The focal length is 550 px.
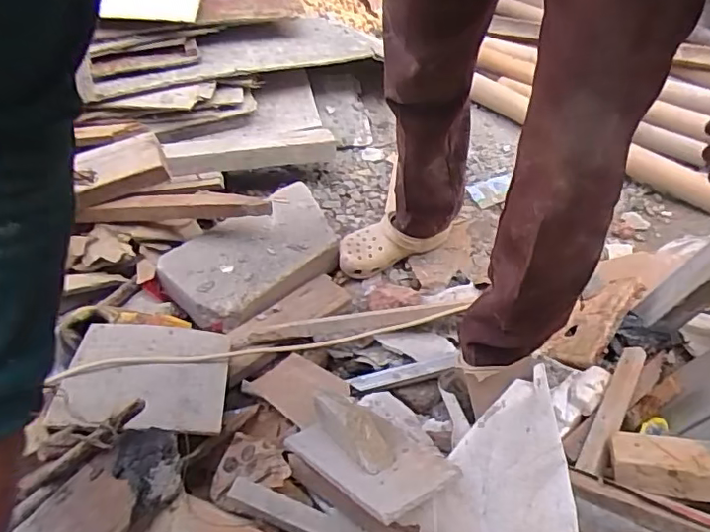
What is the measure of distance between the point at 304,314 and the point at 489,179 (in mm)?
556

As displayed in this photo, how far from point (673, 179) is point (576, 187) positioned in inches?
35.73

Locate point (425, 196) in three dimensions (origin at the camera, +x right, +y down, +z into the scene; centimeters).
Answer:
(12.0, -11.8, 91.8)

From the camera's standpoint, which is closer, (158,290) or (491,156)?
(158,290)

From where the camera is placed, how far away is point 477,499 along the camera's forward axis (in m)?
0.55

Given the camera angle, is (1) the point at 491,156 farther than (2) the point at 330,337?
Yes

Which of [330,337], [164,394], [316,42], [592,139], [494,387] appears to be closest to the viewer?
[592,139]

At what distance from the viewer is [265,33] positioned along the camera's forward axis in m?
1.24

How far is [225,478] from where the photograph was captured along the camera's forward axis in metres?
0.66

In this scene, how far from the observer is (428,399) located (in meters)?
0.85

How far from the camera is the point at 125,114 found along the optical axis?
110.5 cm

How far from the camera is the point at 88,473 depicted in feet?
2.08

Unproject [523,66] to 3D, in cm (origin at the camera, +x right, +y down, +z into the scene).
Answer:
(45.7, -54.0, 142.0)

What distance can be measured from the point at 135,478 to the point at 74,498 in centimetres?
6.1

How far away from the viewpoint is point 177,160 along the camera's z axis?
108.1cm

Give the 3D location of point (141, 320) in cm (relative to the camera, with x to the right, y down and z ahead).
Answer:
(-31.6, 7.9, 86.1)

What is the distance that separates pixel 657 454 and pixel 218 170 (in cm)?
89.3

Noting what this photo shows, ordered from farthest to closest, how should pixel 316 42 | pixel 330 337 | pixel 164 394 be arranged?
pixel 316 42 → pixel 330 337 → pixel 164 394

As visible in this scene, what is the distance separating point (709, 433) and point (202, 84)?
1.09 m

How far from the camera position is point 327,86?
1336 millimetres

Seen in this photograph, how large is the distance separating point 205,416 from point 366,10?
4.371ft

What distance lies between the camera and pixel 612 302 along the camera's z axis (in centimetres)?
85.8

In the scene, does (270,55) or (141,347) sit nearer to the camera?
(141,347)
